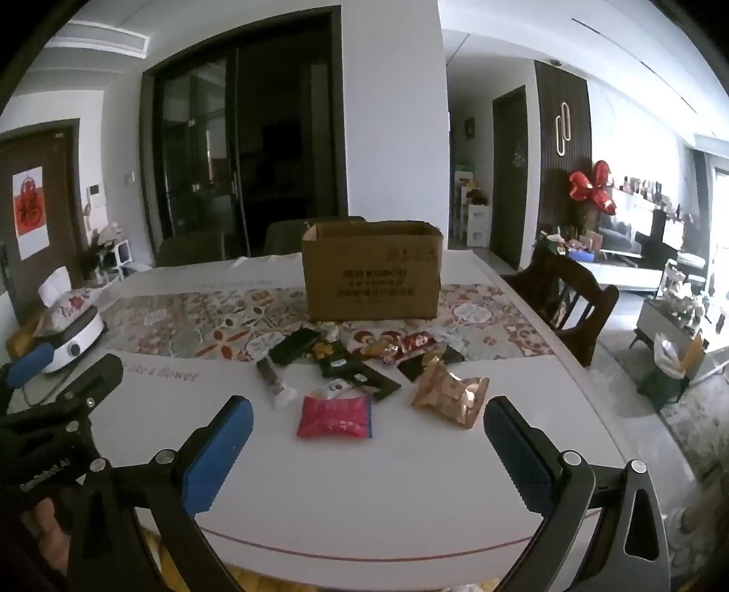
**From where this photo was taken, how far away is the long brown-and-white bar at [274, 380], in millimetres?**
341 millimetres

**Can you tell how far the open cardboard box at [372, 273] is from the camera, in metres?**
0.454 metres

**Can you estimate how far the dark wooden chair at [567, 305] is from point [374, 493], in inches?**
27.2 inches

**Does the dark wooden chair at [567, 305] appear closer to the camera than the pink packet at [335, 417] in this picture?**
no

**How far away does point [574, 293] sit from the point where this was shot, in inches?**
23.5 inches

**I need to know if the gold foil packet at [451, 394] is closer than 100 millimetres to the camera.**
no

